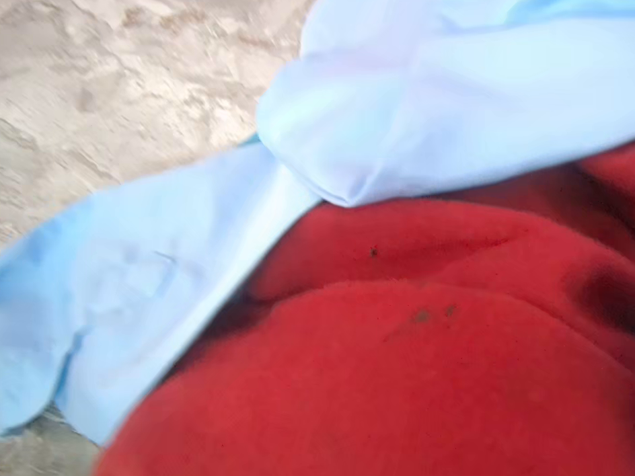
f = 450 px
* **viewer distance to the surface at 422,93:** 15.8 cm
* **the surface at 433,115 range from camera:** 15.3 cm
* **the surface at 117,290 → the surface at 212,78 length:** 16.7 cm
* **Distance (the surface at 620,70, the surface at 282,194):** 13.2 cm
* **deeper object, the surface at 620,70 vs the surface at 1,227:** The surface at 1,227
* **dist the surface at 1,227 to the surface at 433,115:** 32.3 cm
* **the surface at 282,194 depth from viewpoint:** 19.0 cm
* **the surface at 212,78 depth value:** 34.7 cm
